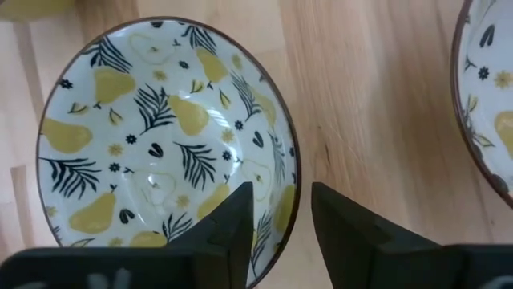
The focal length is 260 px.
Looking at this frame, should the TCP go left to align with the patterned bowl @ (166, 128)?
Yes
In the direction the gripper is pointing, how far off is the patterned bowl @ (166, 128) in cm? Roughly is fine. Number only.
4
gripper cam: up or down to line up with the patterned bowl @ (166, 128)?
up
